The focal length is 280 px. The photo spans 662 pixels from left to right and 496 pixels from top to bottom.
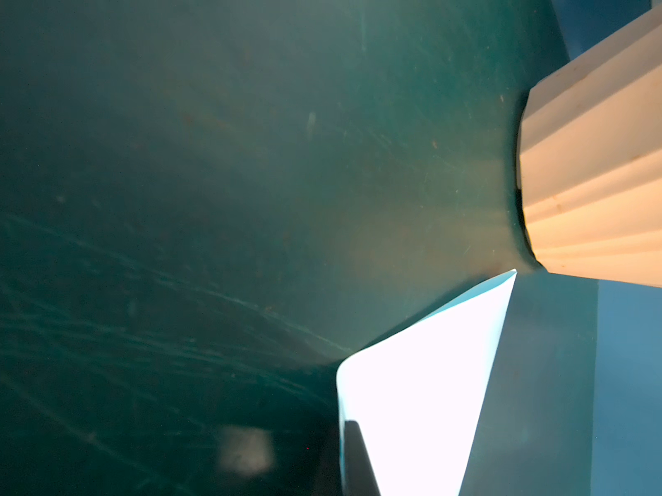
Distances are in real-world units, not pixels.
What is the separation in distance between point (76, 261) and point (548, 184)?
0.226m

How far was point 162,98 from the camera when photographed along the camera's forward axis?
0.227 feet

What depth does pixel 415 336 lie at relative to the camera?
0.120m

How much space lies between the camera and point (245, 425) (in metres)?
0.077

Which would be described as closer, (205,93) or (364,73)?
(205,93)

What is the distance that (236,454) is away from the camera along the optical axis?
75 millimetres

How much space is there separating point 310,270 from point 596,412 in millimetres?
553

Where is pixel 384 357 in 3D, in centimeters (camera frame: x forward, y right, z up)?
(10.8, 2.1, -4.1)

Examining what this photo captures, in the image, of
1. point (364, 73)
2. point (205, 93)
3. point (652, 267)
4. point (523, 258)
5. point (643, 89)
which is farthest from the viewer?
point (523, 258)

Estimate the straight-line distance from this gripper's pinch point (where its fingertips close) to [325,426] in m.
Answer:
0.007

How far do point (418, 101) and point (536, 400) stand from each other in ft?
0.783

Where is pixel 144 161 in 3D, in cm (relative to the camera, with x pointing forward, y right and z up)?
(6.7, -4.3, 1.8)

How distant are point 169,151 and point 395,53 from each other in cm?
10.0

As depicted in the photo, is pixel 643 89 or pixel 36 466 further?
pixel 643 89

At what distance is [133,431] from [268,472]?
3.9 cm

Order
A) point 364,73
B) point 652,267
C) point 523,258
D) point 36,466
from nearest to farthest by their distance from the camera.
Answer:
point 36,466 → point 364,73 → point 652,267 → point 523,258

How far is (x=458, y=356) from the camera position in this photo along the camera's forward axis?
0.143 m

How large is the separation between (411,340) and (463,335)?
46 millimetres

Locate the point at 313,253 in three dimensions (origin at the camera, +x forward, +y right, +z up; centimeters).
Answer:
(9.2, -0.6, -0.2)

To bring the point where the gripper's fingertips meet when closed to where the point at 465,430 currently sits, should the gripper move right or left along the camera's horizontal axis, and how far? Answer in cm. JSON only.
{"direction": "right", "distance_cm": 7.0}

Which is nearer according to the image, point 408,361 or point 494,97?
point 408,361

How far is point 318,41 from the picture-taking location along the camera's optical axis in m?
0.097

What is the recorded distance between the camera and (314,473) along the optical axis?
8.9 cm

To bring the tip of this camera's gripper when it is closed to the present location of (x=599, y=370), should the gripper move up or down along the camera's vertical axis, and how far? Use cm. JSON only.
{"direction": "down", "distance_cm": 12.2}

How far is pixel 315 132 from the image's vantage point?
0.095m

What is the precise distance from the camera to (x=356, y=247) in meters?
0.104

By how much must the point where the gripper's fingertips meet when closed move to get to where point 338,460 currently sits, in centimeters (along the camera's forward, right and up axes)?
(-2.1, -0.3, 0.2)
